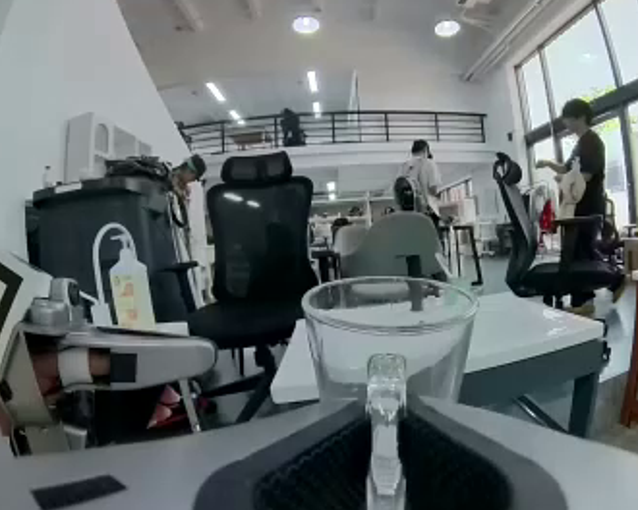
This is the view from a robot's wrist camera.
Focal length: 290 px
the point at x=484, y=236 range from camera: 17 ft
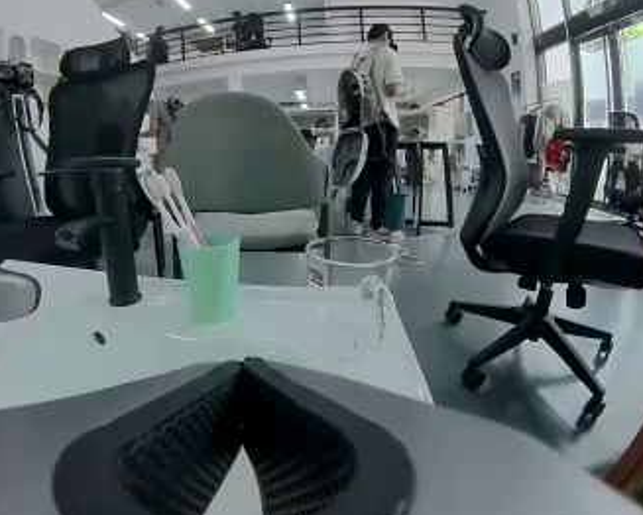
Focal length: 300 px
the cup seen at x=207, y=282 range from camera: 1 ft
